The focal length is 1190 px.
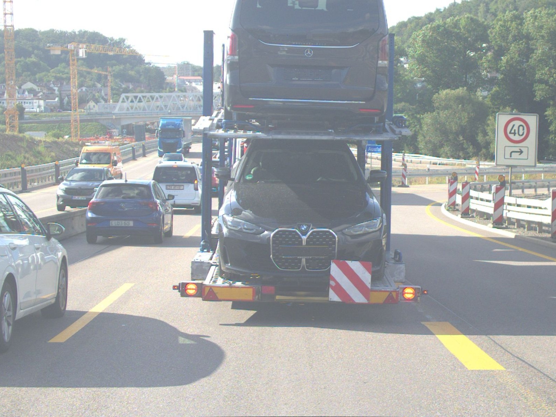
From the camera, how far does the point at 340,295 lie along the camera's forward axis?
38.6 ft

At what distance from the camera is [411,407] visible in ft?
26.9

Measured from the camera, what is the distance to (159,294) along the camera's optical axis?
15.8m

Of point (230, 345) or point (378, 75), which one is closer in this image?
point (230, 345)

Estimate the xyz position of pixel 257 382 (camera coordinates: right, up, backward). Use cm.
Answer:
(-16, -133, -918)

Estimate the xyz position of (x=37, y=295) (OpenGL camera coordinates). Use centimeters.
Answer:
(-224, -80, -1109)

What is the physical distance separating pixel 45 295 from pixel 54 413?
12.1 ft

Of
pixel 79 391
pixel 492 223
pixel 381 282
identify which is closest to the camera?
pixel 79 391

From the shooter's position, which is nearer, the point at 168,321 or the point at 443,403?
the point at 443,403

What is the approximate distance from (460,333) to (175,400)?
4.57m

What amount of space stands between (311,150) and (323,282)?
158cm

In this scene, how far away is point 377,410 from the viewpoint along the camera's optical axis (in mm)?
8067

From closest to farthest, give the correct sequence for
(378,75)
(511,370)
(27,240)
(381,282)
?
(511,370) → (27,240) → (381,282) → (378,75)

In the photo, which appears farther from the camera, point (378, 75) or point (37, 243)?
point (378, 75)

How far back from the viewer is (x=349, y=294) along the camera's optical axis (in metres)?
12.2

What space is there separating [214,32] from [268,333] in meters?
5.11

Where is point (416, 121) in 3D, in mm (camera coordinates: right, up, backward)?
(1586, 997, -13651)

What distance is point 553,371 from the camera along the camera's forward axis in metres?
9.80

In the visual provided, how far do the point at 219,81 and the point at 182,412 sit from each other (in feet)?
27.2

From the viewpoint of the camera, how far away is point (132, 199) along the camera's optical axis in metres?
25.8

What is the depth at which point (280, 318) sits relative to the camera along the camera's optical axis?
43.1ft

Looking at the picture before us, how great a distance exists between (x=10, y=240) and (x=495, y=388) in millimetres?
4417

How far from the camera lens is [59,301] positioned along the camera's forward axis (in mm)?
12345
